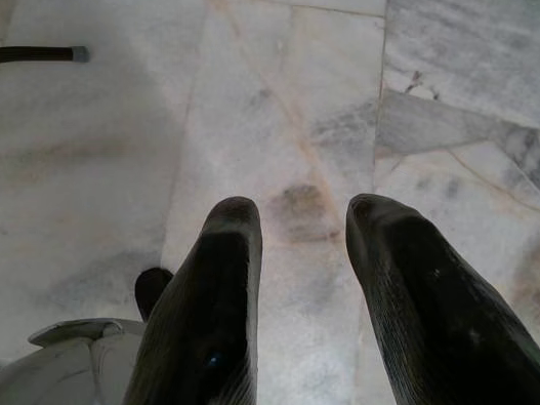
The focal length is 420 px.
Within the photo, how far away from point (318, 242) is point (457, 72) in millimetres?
407

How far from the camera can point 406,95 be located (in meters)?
0.734

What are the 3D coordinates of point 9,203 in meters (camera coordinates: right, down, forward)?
(-0.422, 0.002, 0.659)

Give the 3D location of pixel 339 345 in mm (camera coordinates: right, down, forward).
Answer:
(111, 227, 676)

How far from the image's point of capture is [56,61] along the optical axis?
2.268ft

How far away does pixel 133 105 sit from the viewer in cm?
69.1

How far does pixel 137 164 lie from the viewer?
26.79 inches

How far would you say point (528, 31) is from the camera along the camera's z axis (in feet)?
2.543

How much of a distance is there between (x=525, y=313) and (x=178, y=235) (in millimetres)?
596

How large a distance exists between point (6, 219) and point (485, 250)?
797mm

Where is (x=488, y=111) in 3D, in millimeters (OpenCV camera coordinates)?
(395, -166, 746)

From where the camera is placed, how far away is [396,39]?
0.745 meters

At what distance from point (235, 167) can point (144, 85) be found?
0.212 m

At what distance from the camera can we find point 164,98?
69.6 centimetres

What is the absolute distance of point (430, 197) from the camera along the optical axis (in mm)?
717

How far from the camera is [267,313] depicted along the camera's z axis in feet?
2.207

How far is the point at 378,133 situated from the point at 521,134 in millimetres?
265

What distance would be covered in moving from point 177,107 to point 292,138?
0.204 metres
